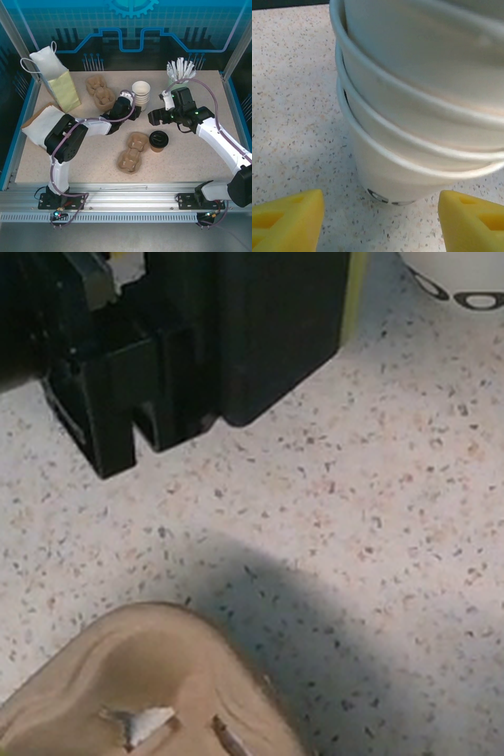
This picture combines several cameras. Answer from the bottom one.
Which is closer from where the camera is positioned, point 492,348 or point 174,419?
point 174,419

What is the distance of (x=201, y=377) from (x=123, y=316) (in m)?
0.025

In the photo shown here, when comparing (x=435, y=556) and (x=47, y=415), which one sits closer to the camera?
(x=435, y=556)

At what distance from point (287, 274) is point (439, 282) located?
10.1 centimetres

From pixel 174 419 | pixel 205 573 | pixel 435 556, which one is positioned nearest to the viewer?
pixel 174 419

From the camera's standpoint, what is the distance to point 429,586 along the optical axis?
287 mm

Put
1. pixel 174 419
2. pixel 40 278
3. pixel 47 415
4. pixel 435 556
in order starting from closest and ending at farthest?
pixel 40 278, pixel 174 419, pixel 435 556, pixel 47 415

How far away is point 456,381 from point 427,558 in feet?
0.221

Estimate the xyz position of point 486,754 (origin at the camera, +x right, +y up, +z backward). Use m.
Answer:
(0.077, -0.083, -0.268)

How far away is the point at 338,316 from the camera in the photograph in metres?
0.213

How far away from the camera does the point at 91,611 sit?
329 mm

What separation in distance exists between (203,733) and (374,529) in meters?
0.094

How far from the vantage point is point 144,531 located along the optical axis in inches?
12.96

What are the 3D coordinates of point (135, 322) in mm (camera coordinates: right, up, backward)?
(-26, 42, -193)

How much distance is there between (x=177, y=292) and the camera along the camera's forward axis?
7.44 inches

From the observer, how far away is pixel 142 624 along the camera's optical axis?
0.890 feet

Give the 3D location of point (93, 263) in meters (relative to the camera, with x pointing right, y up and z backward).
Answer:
(-0.033, 0.051, -0.179)

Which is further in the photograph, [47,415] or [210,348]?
[47,415]

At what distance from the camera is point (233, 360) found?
204 mm

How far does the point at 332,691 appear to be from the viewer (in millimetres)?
290

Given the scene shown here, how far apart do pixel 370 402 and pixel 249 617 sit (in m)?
0.092

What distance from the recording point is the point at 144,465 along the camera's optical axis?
13.22 inches

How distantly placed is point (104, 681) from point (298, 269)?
15.4cm
